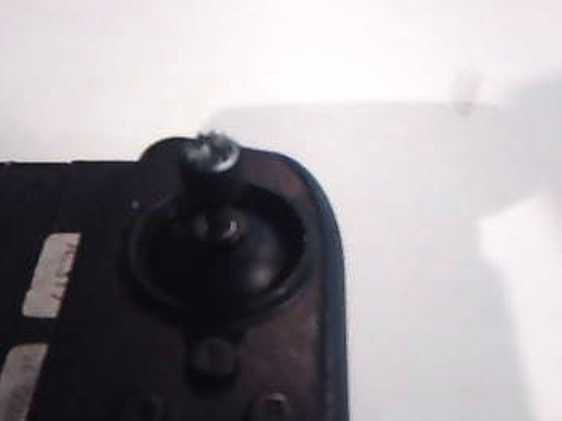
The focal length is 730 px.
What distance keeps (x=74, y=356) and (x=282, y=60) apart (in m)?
0.122

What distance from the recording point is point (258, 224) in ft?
0.345

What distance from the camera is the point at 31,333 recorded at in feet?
0.365

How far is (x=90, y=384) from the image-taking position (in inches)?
3.59

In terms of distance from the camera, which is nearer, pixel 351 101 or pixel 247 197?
pixel 247 197

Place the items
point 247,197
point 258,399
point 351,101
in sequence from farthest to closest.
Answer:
point 351,101 > point 247,197 > point 258,399

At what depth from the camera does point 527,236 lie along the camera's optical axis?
0.525 feet

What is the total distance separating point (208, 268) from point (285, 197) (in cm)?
1.6

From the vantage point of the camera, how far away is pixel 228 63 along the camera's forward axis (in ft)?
0.649

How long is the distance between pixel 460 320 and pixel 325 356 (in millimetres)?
64

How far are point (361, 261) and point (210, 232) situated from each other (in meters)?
0.062

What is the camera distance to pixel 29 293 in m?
0.117

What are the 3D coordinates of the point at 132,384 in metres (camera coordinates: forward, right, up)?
(0.090, -0.019, -0.022)

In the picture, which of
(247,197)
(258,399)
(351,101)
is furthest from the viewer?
(351,101)

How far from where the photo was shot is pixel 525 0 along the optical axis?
8.22 inches

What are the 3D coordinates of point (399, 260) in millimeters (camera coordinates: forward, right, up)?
(157, 26, -11)

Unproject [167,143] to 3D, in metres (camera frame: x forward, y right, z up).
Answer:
(0.125, -0.019, 0.011)

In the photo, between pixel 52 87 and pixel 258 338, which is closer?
pixel 258 338

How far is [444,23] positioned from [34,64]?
0.365 feet

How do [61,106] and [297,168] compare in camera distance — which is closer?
[297,168]

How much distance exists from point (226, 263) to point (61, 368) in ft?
0.085

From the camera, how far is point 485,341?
0.473 ft

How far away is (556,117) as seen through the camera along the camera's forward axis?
0.181 meters
